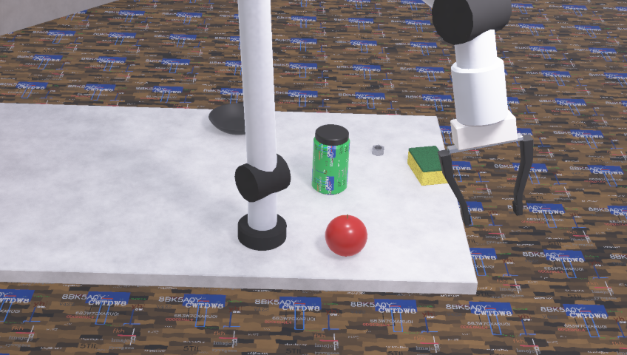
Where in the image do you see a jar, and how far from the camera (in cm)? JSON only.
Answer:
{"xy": [330, 159], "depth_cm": 196.5}

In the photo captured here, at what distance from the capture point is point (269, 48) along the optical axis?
167.5cm

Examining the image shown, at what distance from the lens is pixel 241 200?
1.99 meters

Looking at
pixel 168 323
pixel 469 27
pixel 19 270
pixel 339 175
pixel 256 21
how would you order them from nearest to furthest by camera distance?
pixel 469 27 → pixel 256 21 → pixel 19 270 → pixel 339 175 → pixel 168 323

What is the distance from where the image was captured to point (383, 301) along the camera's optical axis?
3.01 meters

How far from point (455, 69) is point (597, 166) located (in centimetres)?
265.9

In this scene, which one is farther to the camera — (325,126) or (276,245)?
(325,126)

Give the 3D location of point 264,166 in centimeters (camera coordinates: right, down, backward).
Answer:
(-8.9, -2.1, -176.2)

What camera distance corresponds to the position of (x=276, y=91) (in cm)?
425.9

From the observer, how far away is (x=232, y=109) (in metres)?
2.29

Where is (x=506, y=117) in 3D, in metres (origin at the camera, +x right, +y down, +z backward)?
(0.261, -0.081, -1.320)

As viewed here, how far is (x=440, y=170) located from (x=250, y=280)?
20.17 inches

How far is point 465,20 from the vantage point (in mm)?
1237

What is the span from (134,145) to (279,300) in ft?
3.24

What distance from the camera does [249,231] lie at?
182.5 cm

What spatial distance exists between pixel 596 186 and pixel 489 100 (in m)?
2.52

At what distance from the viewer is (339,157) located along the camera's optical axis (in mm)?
1966

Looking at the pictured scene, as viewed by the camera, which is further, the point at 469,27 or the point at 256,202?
the point at 256,202
